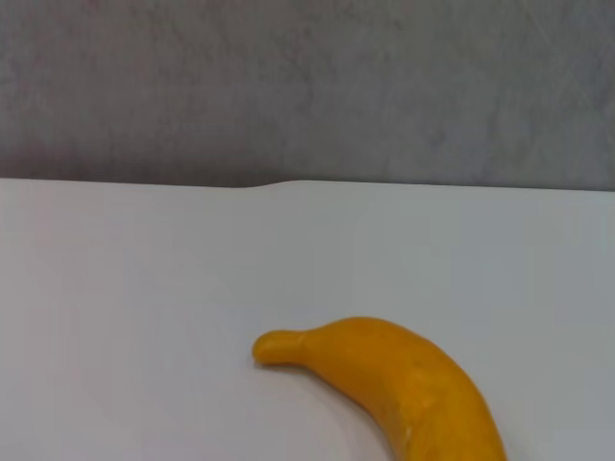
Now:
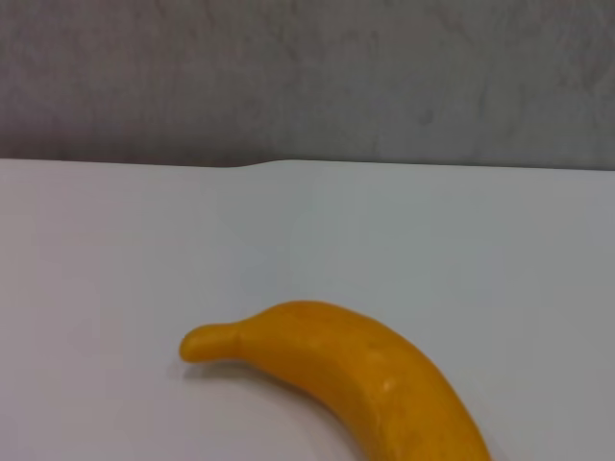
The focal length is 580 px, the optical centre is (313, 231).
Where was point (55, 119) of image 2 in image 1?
[70, 139]
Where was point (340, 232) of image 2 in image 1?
[353, 252]
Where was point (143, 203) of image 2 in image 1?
[158, 221]
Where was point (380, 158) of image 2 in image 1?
[391, 179]
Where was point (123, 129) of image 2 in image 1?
[137, 149]
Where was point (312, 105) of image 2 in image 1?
[324, 126]
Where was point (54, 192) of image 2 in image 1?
[69, 211]
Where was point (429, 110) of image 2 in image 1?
[440, 132]
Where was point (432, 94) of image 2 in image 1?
[443, 116]
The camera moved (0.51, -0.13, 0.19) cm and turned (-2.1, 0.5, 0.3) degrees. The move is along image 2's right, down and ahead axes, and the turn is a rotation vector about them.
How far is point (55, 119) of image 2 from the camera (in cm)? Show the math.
Match in image 1: (70, 139)
Lens distortion: small
With the camera's turn undone = (70, 139) rotated by (2.1, -0.5, -0.3) degrees = (62, 118)
Disparity in x = 62 - 55 = 7 px, too small to triangulate
Depth ~ 50.3 cm
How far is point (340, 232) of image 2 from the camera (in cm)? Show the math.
Match in image 1: (353, 252)
Lens distortion: small
With the camera's turn undone = (353, 252) rotated by (2.1, -0.5, -0.3) degrees = (348, 231)
Disparity in x = 348 - 340 = 8 px, too small to triangulate
Depth ~ 38.0 cm
